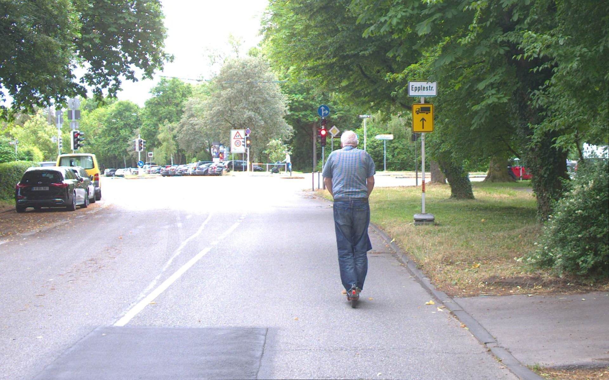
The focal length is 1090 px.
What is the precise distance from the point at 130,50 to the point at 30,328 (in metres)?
27.7

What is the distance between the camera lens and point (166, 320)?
1073 centimetres

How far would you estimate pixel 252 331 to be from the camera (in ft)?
33.2

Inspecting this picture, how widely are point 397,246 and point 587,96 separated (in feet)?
25.1

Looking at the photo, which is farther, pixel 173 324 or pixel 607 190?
pixel 607 190

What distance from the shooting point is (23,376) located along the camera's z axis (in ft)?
26.1

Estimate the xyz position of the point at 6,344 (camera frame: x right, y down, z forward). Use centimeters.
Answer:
(-252, 134, 927)

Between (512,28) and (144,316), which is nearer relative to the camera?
(144,316)

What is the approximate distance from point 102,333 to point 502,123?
15.4 meters

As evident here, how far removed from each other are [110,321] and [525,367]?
4.22 m

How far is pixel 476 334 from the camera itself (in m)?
10.0

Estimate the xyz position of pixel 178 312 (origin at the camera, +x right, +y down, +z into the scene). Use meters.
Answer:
(-1.28, 1.30, 11.23)

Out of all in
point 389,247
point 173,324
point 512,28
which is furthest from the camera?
point 389,247

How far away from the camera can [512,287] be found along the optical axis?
12.7 m

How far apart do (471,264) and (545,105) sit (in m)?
3.99

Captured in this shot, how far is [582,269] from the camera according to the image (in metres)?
12.2

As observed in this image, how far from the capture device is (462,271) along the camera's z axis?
48.3 feet

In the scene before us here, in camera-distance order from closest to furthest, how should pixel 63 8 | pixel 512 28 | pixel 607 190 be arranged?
1. pixel 607 190
2. pixel 512 28
3. pixel 63 8

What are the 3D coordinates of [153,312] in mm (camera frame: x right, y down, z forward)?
(-1542, 1300, 11262)

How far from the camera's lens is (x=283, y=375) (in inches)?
312

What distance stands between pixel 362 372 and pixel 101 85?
96.6 feet

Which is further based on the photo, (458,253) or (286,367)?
(458,253)

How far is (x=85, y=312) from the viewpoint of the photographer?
11.3 metres
